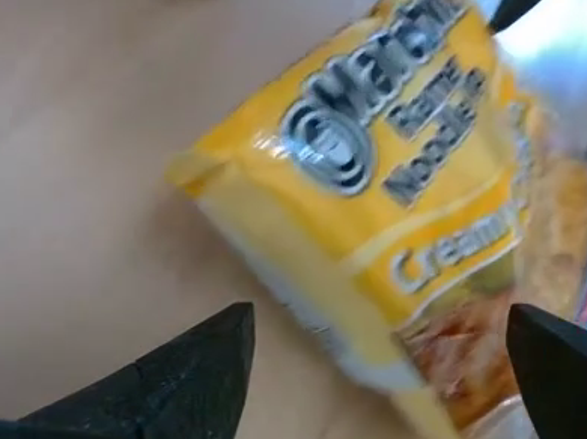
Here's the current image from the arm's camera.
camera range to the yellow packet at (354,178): 10.6 cm
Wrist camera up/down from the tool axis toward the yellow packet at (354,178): up
